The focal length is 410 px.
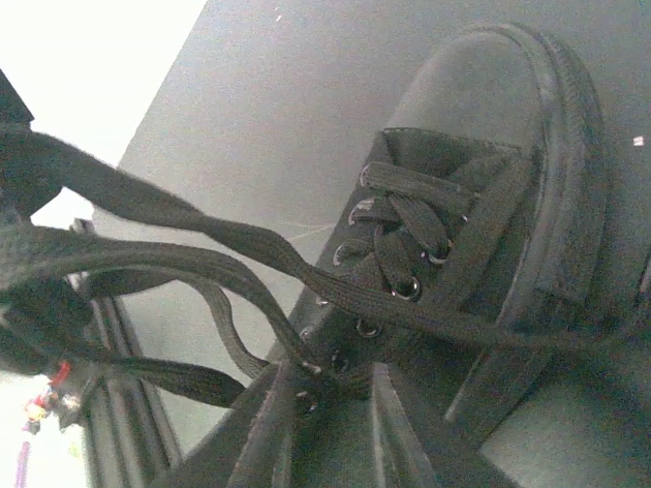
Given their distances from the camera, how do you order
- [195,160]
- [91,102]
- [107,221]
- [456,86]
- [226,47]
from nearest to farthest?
[456,86] → [195,160] → [226,47] → [107,221] → [91,102]

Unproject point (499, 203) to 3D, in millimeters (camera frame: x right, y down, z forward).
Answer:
(51, -12, 118)

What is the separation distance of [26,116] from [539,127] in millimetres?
160

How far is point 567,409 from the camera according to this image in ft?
0.399

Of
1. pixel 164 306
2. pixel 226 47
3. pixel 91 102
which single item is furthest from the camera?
pixel 91 102

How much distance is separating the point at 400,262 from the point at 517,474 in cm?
7.5

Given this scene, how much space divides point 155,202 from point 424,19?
214 mm

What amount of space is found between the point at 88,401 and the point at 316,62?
1.129 feet

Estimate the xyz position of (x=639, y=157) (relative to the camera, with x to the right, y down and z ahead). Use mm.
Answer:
(103, -28, 133)

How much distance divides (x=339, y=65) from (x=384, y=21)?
4.0 cm

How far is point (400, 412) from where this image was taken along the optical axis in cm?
6.8

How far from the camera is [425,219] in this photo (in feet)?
0.418

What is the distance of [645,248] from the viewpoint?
12.3 centimetres

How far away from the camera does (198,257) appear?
7.8 centimetres

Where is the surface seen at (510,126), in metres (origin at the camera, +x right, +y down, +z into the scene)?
(0.056, -0.035, 0.122)

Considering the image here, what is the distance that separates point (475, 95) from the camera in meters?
0.132

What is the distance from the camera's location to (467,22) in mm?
208

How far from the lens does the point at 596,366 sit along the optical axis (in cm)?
12.1

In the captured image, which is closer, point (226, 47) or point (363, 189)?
point (363, 189)

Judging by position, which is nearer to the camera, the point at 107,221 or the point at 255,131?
the point at 255,131

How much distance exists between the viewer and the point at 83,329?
7.0cm

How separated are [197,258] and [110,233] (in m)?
0.488

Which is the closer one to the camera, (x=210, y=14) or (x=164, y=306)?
(x=164, y=306)
